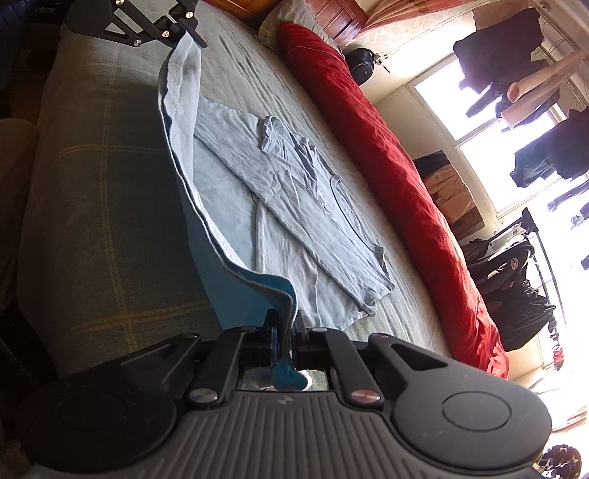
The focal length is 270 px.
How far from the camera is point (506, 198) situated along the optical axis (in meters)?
1.877

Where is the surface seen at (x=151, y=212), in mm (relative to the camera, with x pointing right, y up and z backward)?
(-113, 35, -211)

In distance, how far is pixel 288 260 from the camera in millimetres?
313

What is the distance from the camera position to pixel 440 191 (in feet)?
5.495

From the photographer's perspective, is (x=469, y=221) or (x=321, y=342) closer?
(x=321, y=342)

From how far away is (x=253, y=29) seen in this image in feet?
3.371

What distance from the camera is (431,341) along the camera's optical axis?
616 millimetres

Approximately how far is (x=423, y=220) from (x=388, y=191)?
143 millimetres

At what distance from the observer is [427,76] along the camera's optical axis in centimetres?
211.7

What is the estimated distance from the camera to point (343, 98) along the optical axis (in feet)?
2.832

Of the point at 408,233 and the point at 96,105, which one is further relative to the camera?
the point at 408,233

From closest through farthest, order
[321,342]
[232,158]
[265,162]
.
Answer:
[321,342]
[232,158]
[265,162]

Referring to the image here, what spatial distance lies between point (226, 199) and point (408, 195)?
682 millimetres

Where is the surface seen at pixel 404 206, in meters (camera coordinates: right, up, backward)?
(0.369, 0.145, -0.780)

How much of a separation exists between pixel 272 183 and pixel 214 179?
3.89 inches

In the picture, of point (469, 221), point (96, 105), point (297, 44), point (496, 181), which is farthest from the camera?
point (496, 181)

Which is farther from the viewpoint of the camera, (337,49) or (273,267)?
(337,49)

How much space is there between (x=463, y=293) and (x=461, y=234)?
126.7 centimetres

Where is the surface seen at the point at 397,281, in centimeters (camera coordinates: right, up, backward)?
(25.8, -6.5, -59.0)

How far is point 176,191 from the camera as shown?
9.45 inches

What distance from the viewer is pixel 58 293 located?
0.152 meters

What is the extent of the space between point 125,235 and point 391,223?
2.541 feet

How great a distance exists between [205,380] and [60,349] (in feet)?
0.556
